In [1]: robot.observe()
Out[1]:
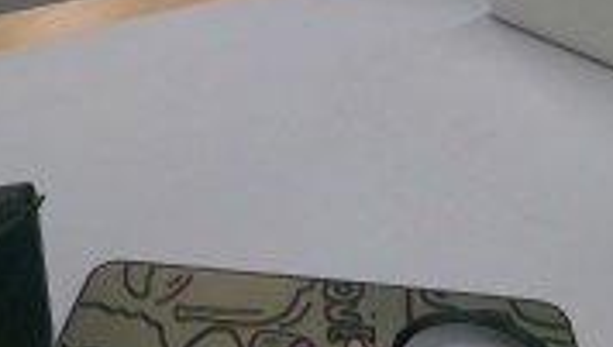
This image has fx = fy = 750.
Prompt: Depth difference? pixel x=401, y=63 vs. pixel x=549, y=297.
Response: Roughly 157 mm farther from the camera.

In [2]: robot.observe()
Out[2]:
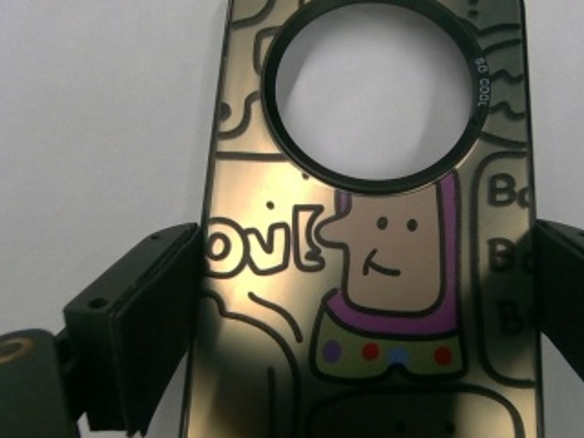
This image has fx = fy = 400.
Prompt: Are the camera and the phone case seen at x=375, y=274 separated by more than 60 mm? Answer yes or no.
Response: yes

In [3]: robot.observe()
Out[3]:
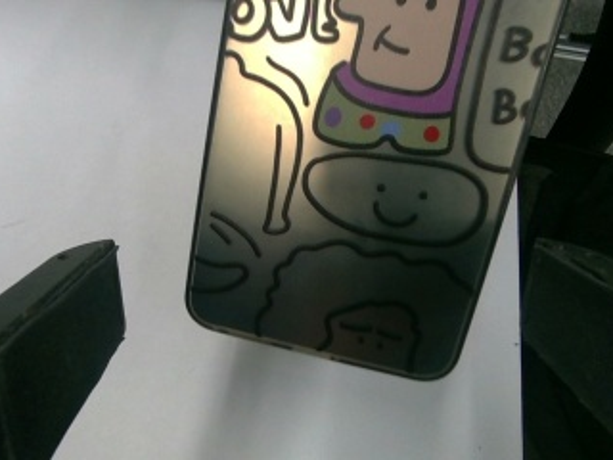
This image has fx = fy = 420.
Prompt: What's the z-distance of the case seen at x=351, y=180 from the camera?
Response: About 107 mm.

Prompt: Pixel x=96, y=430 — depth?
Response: Close to 150 mm.

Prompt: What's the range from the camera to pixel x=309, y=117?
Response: Depth: 105 mm.

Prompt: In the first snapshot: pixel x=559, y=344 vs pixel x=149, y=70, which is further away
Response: Pixel x=149, y=70 is deeper.

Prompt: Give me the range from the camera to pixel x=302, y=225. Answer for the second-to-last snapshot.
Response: That's 86 mm.

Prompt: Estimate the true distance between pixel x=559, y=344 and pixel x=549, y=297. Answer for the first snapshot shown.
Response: I'd say 37 mm.

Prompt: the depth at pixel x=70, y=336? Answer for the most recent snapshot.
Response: I'd say 65 mm.

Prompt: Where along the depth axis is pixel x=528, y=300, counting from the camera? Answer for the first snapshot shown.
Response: I'd estimate 257 mm.

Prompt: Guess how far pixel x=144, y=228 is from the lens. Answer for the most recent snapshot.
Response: It's 184 mm away.

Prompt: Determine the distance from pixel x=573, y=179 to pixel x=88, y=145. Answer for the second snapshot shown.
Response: My estimate is 133 mm.

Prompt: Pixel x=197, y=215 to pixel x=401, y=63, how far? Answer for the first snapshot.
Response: The distance is about 180 mm.

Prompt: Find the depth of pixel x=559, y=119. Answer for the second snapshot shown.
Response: Depth: 103 mm.

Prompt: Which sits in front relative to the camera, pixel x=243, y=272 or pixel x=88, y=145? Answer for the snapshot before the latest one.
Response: That's pixel x=243, y=272.

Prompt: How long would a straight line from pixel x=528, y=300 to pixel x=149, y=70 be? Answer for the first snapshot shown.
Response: Around 243 mm, point to point.

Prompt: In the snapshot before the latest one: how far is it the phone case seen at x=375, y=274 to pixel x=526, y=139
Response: 46 mm

